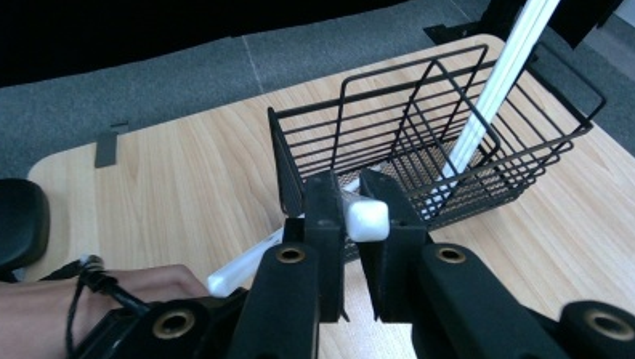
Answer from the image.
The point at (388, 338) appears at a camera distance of 27.4 centimetres.
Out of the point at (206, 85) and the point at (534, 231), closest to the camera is the point at (534, 231).
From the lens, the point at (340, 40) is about 149.3 centimetres away.
